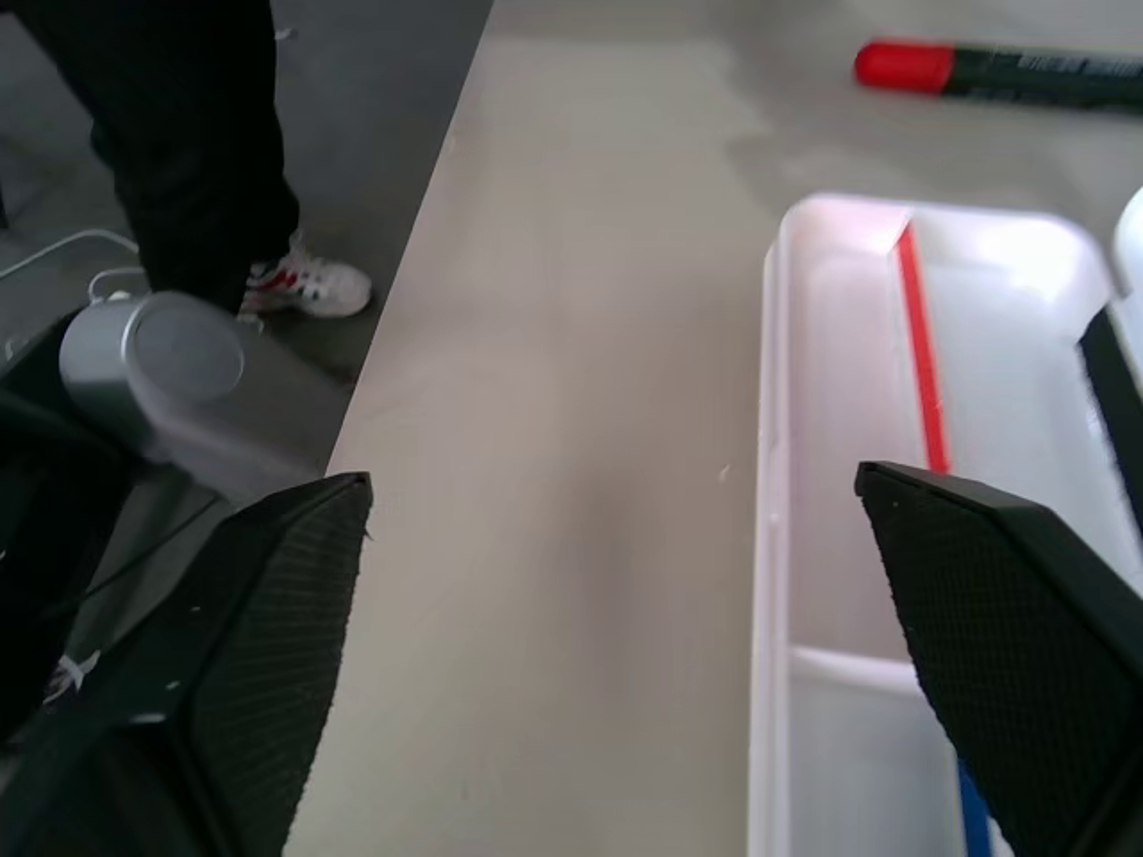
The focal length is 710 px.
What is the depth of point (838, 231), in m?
0.223
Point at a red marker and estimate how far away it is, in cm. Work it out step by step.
Pixel: (915, 66)
Edge pixels: (997, 98), (1001, 47)
Size in the image = √((1001 - 997)² + (98 - 47)²) = 51 px
True size ≈ 2.0 cm
Distance from the camera = focal length × true size / size in the image = 710 × 2.0 / 51 = 27.8 cm
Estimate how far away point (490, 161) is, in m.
0.268
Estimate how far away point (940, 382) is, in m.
0.196
